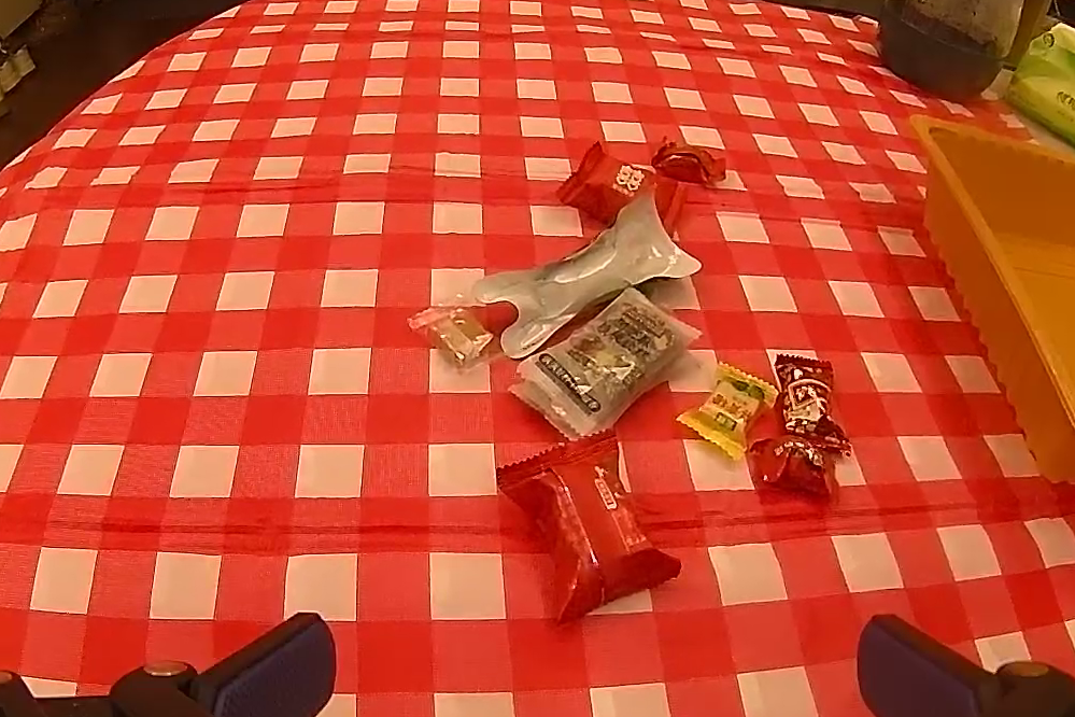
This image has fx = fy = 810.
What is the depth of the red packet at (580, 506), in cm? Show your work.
Actual size ≈ 6.2 cm
Opposite edges: (556, 447), (619, 597)
Size in pixels = √((619 - 556)² + (597 - 447)²) = 163 px
Distance = focal length · actual size / size in pixels = 810 · 6.2 / 163 = 30.8 cm
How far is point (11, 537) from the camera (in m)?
0.268
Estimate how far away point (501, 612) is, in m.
0.289
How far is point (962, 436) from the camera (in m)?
0.380
